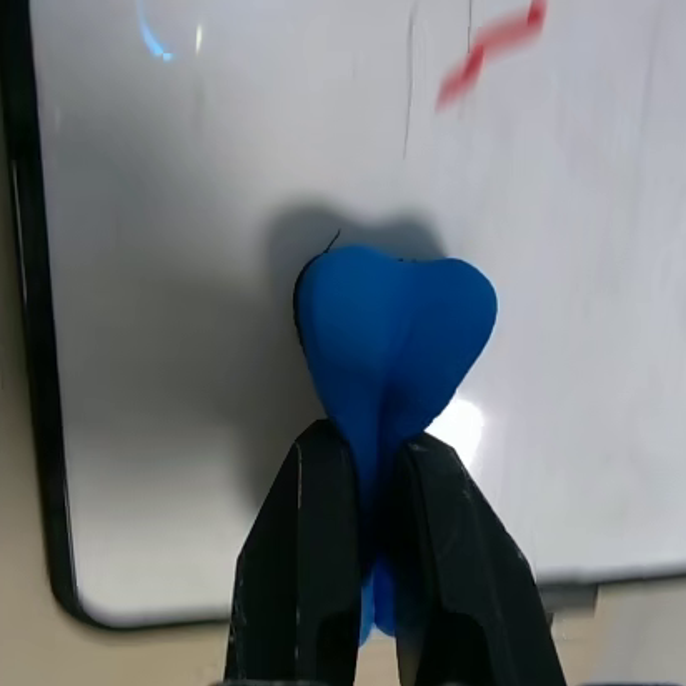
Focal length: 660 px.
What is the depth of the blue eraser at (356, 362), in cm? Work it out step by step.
Real size ≈ 2.8 cm
Opposite edges: (298, 328), (438, 412)
Size in pixels = √((438 − 298)² + (412 − 328)²) = 163 px
Distance = focal length × real size / size in pixels = 660 × 2.8 / 163 = 11.3 cm
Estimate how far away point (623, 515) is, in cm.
15.4
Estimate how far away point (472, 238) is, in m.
0.123
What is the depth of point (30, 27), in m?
0.096
